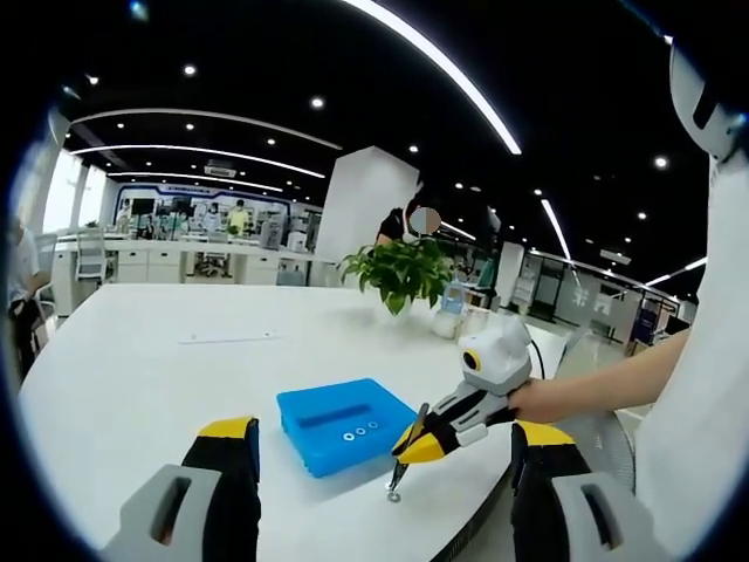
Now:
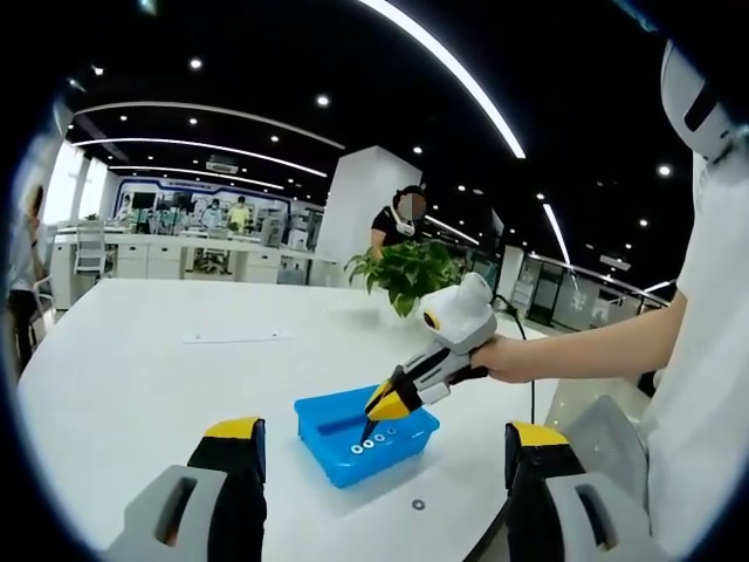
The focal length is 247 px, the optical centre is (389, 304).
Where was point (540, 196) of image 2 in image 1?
[537, 191]
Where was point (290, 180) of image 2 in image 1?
[289, 183]
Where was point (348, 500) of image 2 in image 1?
[325, 489]
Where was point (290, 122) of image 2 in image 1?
[286, 125]
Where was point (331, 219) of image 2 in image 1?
[329, 220]
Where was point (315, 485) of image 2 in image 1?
[295, 473]
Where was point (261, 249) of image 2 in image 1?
[260, 252]
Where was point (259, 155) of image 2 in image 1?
[256, 158]
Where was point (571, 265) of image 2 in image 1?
[572, 260]
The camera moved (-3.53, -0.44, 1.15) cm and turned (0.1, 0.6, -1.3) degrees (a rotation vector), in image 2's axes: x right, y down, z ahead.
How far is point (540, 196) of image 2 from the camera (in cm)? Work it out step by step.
Match in image 1: (537, 191)
Lens distortion: too large to triangulate
Depth by eye ≈ 320.0 cm
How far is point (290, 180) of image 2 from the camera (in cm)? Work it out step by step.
Match in image 1: (289, 183)
Lens distortion: too large to triangulate
Depth by eye ≈ 492.4 cm
